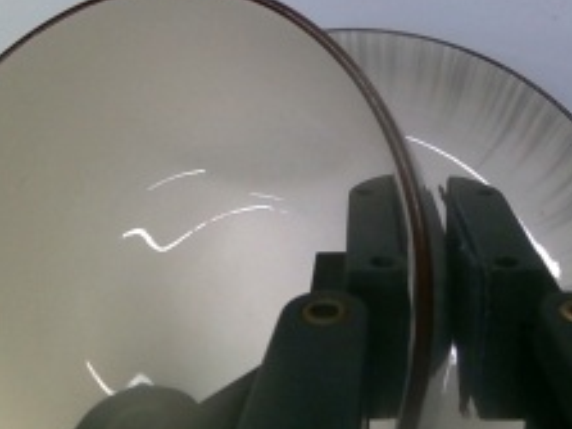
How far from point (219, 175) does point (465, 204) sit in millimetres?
77

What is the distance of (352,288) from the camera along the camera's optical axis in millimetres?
74

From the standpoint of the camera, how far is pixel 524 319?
7.1 centimetres

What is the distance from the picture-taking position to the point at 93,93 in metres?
0.137

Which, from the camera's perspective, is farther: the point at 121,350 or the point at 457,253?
the point at 121,350

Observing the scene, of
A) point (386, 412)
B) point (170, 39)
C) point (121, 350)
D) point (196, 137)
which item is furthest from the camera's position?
point (121, 350)

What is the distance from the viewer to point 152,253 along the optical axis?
0.164 meters

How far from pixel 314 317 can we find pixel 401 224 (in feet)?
0.075

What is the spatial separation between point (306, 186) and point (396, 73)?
7.4cm

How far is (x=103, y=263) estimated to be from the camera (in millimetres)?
165

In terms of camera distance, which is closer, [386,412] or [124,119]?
[386,412]

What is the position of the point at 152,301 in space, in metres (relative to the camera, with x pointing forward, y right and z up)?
(0.164, -0.036, -0.024)

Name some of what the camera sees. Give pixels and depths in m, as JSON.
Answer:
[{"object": "ribbed plate", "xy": [560, 170], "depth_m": 0.160}, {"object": "bowl", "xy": [124, 255], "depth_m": 0.165}]

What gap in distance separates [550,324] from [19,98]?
4.89 inches

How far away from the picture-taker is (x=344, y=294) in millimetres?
72

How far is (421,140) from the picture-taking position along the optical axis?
187 mm

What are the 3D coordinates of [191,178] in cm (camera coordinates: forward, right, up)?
(15.5, -2.5, 1.0)

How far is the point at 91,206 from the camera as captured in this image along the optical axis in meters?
0.159
